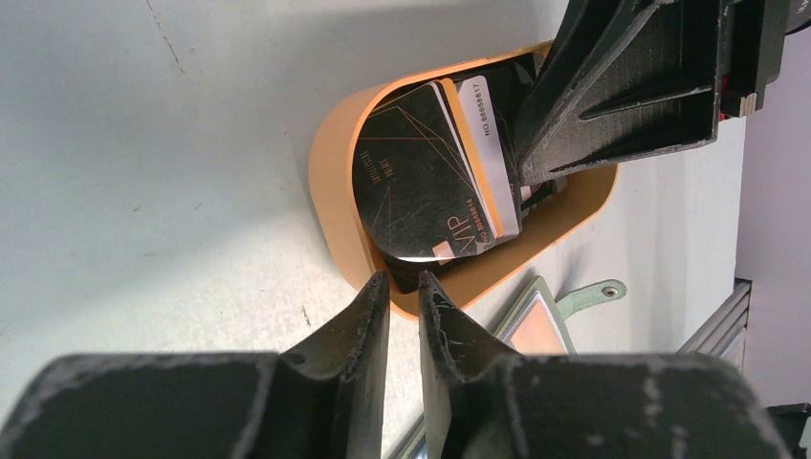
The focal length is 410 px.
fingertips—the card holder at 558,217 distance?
Close to 133 mm.
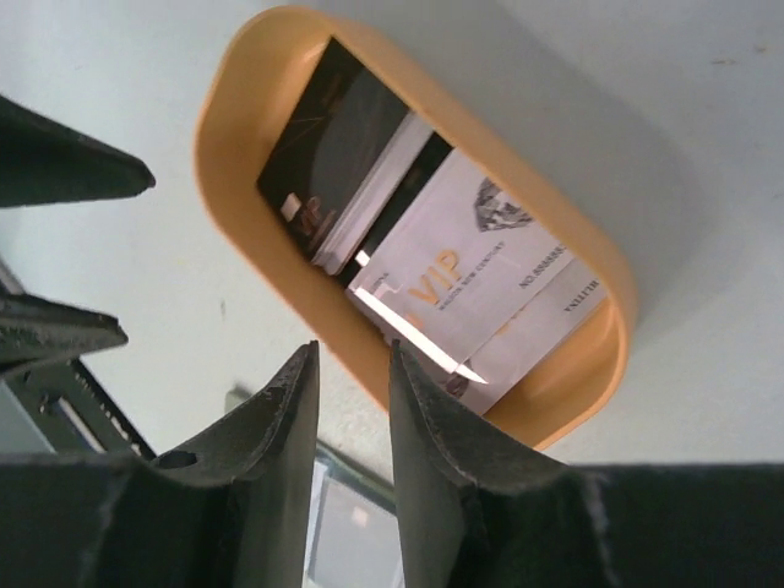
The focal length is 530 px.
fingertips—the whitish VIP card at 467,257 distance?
Close to 74 mm.
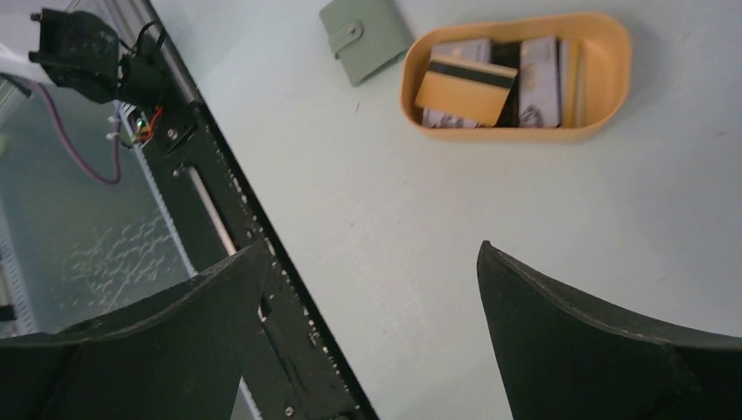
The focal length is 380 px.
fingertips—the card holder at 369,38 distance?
Close to 337 mm.
